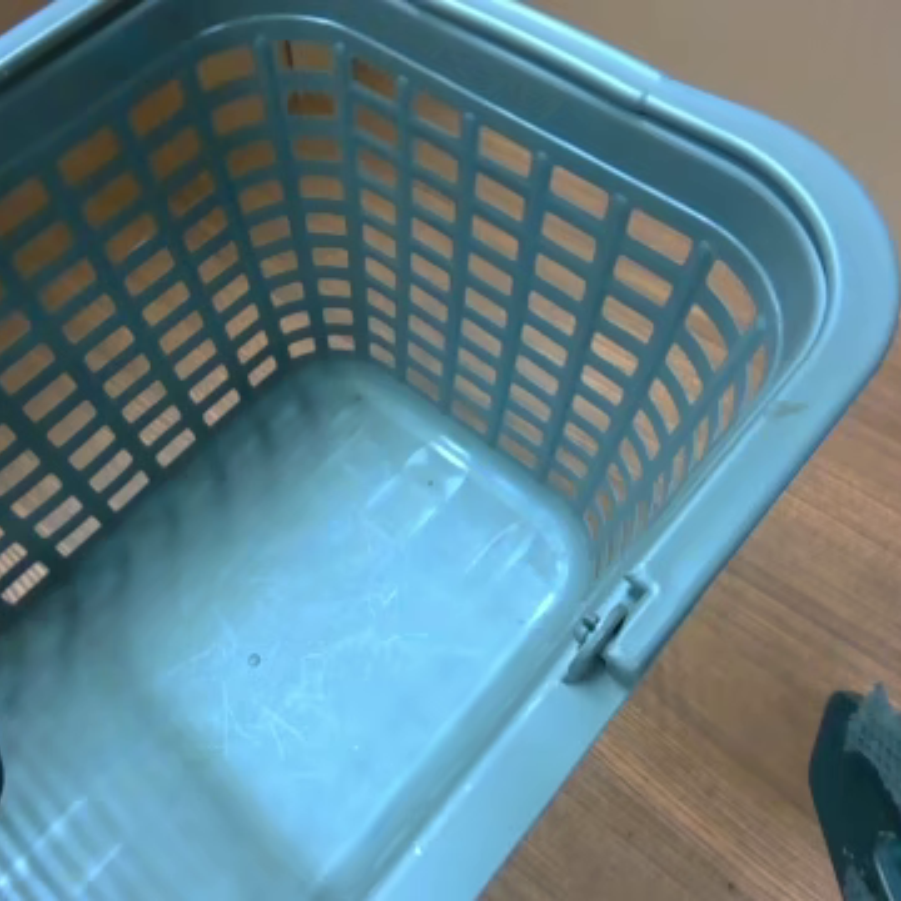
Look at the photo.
How far ahead along the tool axis is the basket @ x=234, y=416 from the TCP? Reply in plain English.

Roughly 38 cm.

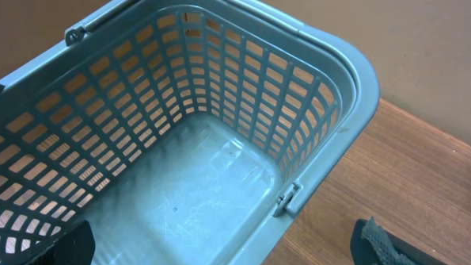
How far ahead along the tool axis is the basket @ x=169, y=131 from the TCP? Reply in plain English.

Roughly 38 cm.

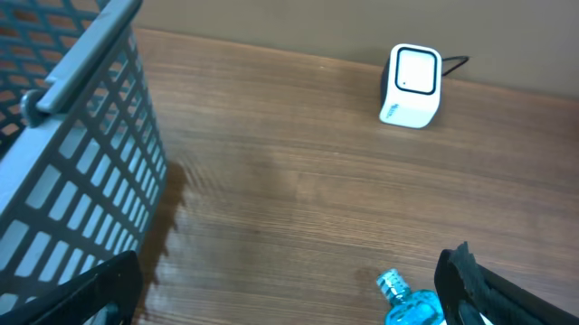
How far ahead along the tool axis is the bottle from the TCP? Reply in plain English.

Roughly 16 cm.

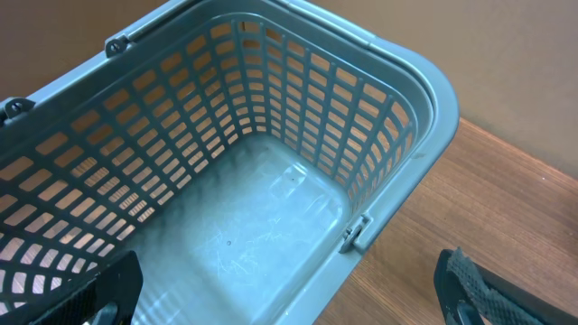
How far ahead along the tool axis is the basket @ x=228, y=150 from the TCP? Reply in plain English.

Roughly 39 cm.

